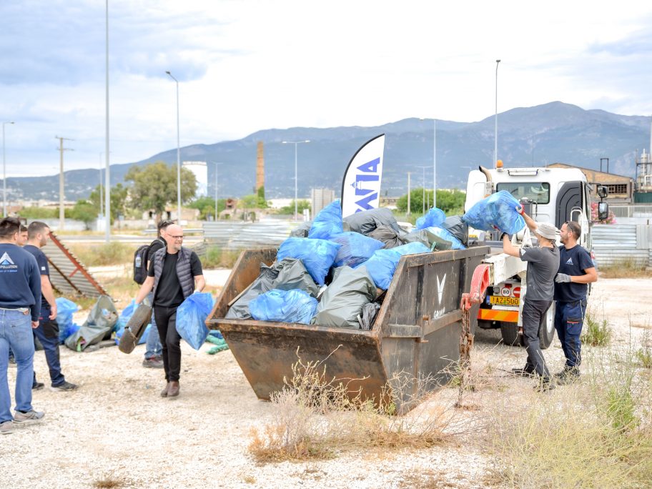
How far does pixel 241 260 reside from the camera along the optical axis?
20.0 feet

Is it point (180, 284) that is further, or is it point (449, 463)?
point (180, 284)

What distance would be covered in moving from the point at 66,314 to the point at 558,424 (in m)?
6.79

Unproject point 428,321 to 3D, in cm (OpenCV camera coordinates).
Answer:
(91, 68, 567)

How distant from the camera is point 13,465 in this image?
15.3 ft

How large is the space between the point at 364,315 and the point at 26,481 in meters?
2.71

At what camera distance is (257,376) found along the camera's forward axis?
5702 mm

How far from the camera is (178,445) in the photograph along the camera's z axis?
16.5ft

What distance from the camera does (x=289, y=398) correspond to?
474 cm

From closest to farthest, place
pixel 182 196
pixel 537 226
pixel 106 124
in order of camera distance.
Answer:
pixel 537 226 → pixel 106 124 → pixel 182 196

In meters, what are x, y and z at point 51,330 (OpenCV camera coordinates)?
(-2.86, 0.90, 6.66)

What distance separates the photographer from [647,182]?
67.6 metres

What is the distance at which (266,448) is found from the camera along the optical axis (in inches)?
187

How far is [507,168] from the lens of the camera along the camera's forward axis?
416 inches

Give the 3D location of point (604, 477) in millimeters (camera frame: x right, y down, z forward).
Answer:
(1596, 1334, 3682)

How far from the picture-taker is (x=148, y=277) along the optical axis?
6593mm

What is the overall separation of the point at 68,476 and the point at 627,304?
11.5 meters

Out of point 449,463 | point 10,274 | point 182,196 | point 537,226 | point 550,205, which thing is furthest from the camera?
point 182,196

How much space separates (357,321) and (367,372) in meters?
0.41

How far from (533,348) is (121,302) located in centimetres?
844

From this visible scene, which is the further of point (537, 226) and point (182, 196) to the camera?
point (182, 196)

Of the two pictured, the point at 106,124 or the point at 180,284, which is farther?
the point at 106,124

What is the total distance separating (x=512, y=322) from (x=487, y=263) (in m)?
1.77
